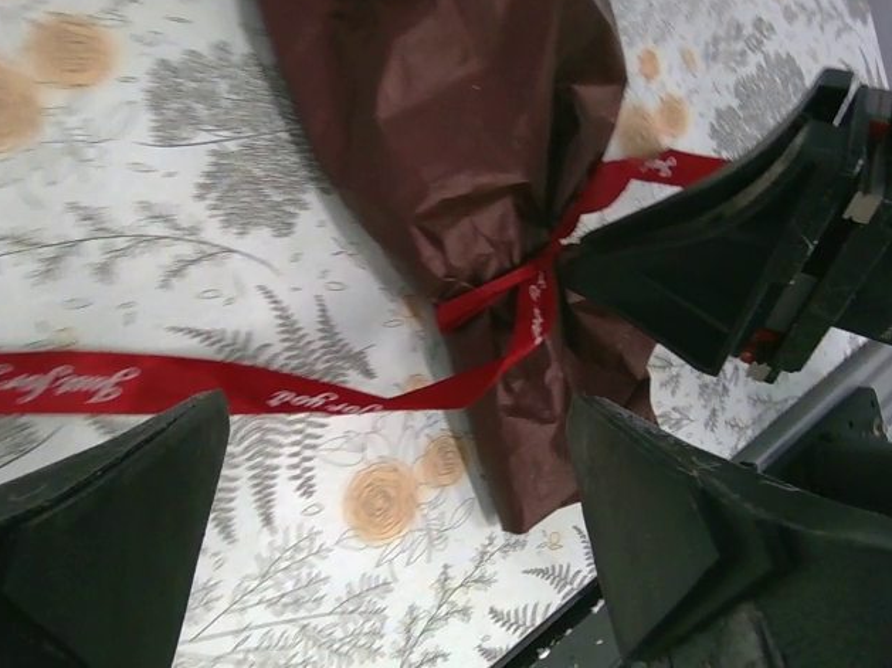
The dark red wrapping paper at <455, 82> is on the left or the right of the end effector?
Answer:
Right.
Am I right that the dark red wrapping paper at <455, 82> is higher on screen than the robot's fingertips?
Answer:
Yes.
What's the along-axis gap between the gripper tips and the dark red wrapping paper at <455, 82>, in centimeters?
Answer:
About 16.3 cm.
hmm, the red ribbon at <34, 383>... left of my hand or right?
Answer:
Left.
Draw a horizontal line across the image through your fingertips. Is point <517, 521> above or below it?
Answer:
Below.
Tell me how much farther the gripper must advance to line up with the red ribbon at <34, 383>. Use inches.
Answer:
About 1.9 in.
